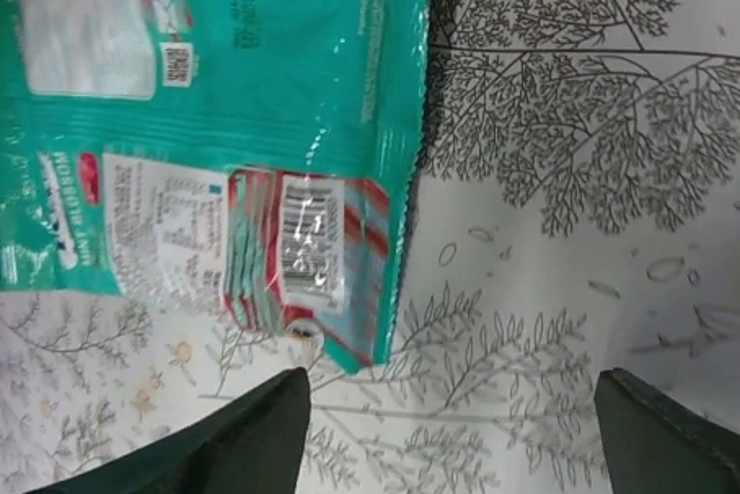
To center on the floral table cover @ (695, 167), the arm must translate right.
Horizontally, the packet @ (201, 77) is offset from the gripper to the left.
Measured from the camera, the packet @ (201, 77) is 17.5 cm away.
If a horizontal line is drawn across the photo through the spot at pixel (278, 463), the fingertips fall above it.
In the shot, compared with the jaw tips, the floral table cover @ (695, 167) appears higher.
